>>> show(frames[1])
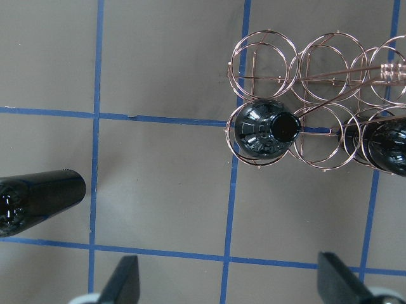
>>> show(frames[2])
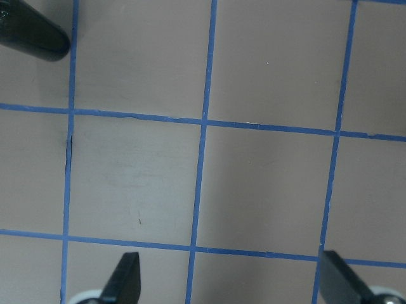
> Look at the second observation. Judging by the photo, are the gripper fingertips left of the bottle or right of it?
Right.
